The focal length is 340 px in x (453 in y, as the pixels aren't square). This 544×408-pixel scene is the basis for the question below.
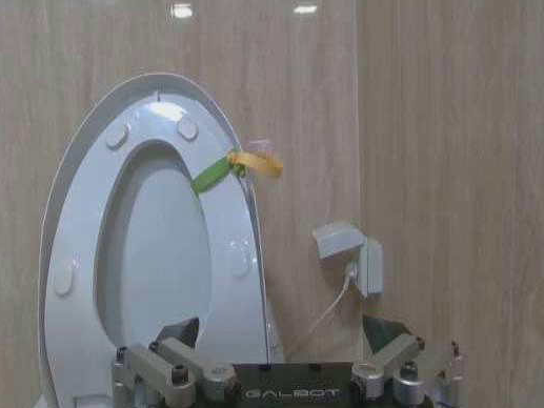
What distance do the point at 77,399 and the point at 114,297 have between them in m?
0.142

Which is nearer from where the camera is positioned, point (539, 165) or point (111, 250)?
point (539, 165)

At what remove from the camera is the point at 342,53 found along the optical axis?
0.922m

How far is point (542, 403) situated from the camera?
37.5 centimetres

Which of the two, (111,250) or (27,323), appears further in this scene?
(27,323)

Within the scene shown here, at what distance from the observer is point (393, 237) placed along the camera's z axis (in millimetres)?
749

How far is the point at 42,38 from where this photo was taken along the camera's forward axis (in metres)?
0.850

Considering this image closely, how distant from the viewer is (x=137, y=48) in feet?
2.862

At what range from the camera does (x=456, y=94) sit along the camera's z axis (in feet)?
1.689

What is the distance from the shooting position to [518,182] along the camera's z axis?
403mm

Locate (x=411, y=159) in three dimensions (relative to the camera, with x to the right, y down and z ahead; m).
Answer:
(0.266, -0.063, 0.652)

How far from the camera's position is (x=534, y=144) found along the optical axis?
0.381m

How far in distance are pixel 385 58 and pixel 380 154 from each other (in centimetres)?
15.9

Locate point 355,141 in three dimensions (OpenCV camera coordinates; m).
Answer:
(0.227, -0.128, 0.943)

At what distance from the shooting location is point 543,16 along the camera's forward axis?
0.368 meters

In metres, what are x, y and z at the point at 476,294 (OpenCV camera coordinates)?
(0.290, 0.097, 0.480)

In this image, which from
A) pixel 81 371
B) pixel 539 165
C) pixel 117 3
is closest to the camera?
pixel 539 165

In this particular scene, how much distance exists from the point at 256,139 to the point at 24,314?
0.703 meters

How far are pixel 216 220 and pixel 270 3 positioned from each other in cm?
52.2

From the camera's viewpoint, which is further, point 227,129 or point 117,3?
point 117,3

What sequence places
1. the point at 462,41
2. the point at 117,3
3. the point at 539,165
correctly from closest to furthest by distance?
the point at 539,165
the point at 462,41
the point at 117,3

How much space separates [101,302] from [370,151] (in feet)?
2.130

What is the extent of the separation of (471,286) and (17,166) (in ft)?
3.382
